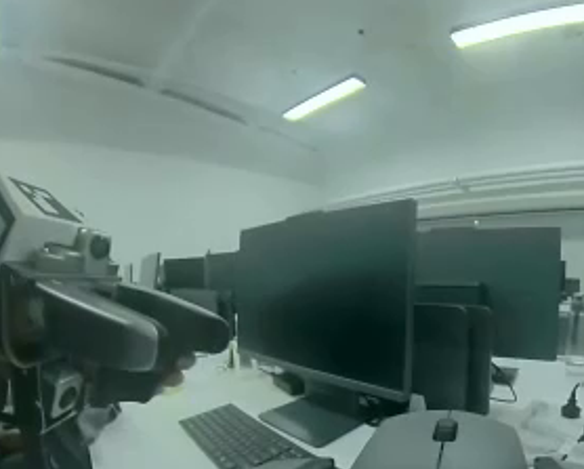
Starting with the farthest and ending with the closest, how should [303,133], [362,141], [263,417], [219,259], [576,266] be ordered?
[303,133] → [362,141] → [576,266] → [219,259] → [263,417]

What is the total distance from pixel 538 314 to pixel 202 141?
4.524m

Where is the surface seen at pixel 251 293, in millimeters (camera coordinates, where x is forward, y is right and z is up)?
(818, -104, -141)

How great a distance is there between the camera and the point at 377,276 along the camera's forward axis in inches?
19.71

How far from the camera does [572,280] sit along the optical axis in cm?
228.6

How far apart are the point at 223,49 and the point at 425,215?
306.0 centimetres

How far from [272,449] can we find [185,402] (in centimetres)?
40.0

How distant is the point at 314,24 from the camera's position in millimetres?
3061

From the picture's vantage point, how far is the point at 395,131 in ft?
13.614

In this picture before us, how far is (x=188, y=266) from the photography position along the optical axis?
2548mm

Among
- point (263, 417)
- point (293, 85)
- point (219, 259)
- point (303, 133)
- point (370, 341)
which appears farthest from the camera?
point (303, 133)

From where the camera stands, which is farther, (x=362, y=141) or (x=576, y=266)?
(x=362, y=141)

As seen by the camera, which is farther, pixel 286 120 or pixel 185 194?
pixel 286 120

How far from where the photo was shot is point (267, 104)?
4593 mm

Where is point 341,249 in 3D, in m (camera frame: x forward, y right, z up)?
(0.577, 0.086, -0.025)

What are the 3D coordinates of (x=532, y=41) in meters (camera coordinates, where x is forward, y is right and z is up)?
(2.306, 2.015, 2.016)

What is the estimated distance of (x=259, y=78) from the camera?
4063 millimetres

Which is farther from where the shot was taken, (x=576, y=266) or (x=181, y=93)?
(x=181, y=93)

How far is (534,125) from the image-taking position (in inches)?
101.80

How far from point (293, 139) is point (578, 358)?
5.007 m

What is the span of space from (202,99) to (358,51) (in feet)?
7.108

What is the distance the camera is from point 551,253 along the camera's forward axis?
54.0cm

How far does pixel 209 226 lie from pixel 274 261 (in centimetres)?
371.5
